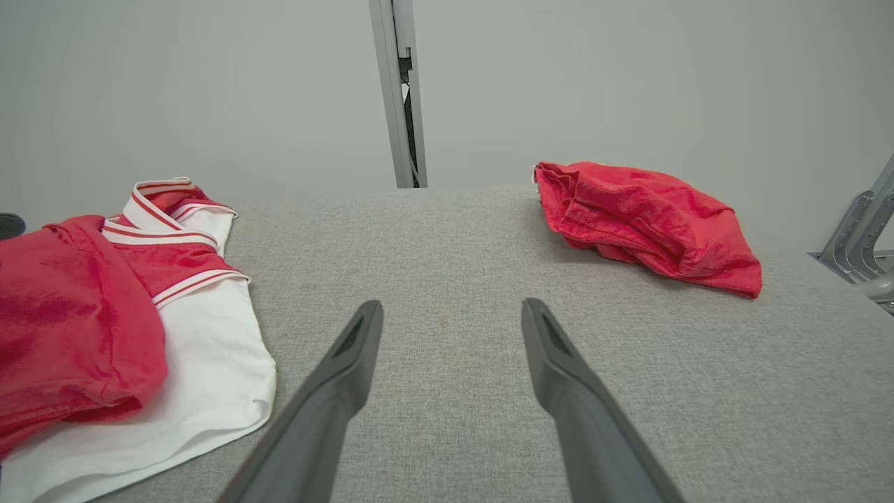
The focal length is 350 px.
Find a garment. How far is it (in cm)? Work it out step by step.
Position in the image: (628, 212)
Edge pixels: (538, 185), (751, 251)
Apparent span = √((751 - 538)² + (251 - 185)²) = 223 px
Actual span ≈ 16.1 cm
Depth = focal length · actual span / apparent span = 350 · 16.1 / 223 = 25.3 cm
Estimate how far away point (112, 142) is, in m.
0.686
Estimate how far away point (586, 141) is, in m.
0.683
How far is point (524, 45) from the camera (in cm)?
59.5
